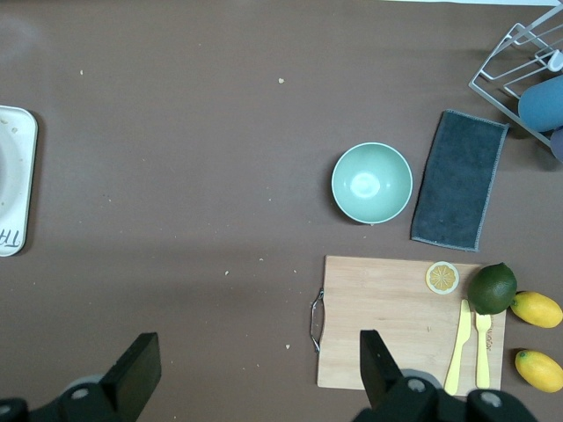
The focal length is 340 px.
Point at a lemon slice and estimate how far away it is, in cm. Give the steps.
Pixel: (442, 276)
Endpoints: (442, 261), (442, 294)
Size in the image = 294 − 261 = 33 px
True size ≈ 5.8 cm
Distance = focal length × true size ÷ size in the image = 340 × 5.8 ÷ 33 = 59.8 cm
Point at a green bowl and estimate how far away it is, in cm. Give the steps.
Pixel: (372, 176)
Endpoints: (372, 142), (372, 223)
Size in the image = 223 − 142 = 81 px
True size ≈ 13.5 cm
Distance = focal length × true size ÷ size in the image = 340 × 13.5 ÷ 81 = 56.7 cm
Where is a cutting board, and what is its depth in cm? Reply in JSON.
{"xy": [382, 294], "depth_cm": 60.2}
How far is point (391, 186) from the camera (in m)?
0.585
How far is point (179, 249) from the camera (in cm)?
60.9
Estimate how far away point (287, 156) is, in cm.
60.7
